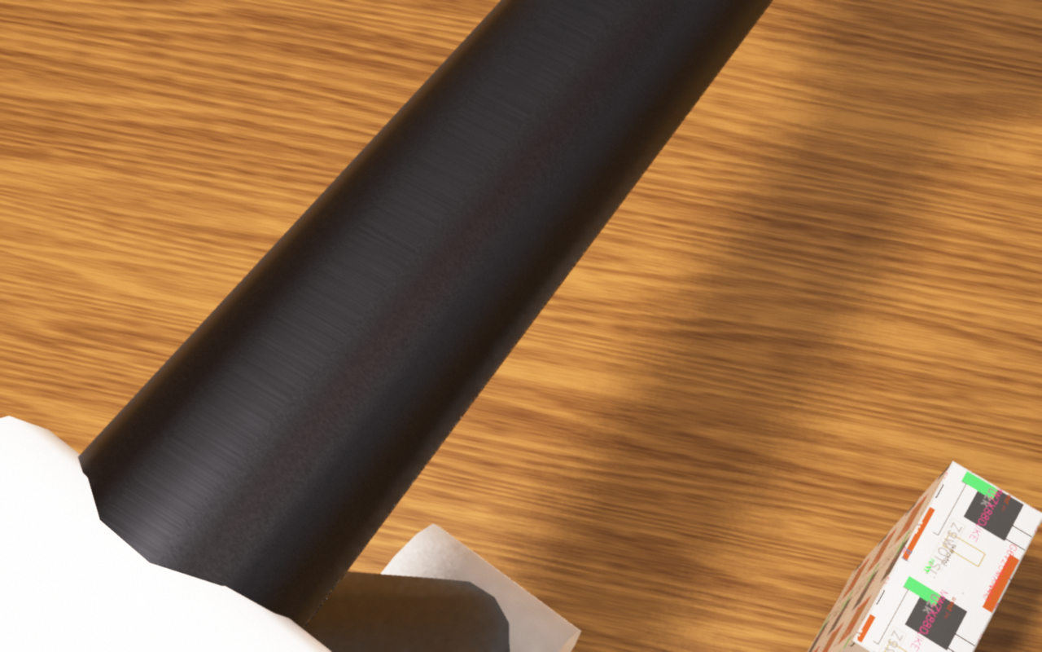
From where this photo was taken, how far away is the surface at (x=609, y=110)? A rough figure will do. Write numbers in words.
Twenty-nine centimetres.
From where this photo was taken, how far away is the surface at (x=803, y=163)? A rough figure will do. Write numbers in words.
Eighty-four centimetres.
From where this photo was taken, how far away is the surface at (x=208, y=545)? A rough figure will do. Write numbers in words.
Twenty-two centimetres.
